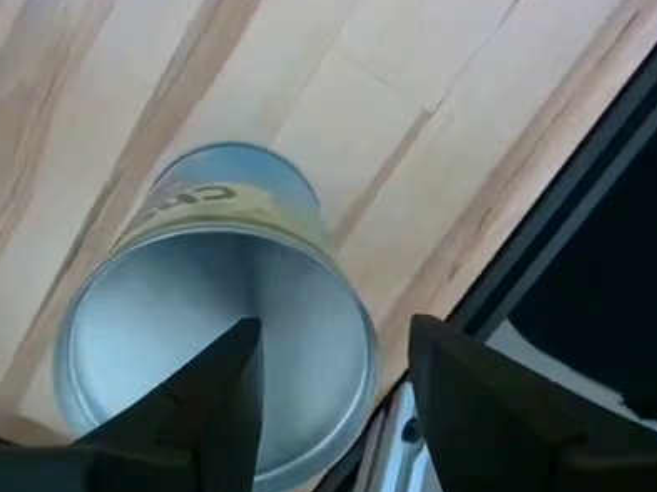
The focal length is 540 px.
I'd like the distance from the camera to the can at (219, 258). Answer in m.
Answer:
0.105m
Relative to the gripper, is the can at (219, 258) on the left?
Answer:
yes
